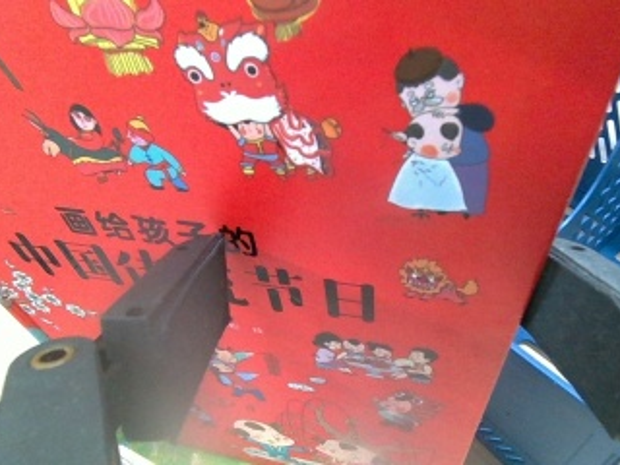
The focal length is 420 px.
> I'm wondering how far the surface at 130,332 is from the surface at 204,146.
~35 mm
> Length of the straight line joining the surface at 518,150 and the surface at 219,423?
~182 mm
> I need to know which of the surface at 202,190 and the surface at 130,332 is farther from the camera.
The surface at 202,190
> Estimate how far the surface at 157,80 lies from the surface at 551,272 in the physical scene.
~80 mm
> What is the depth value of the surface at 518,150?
~62 mm
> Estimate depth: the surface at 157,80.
~72 mm
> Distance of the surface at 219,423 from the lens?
~196 mm
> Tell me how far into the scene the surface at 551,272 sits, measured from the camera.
~78 mm
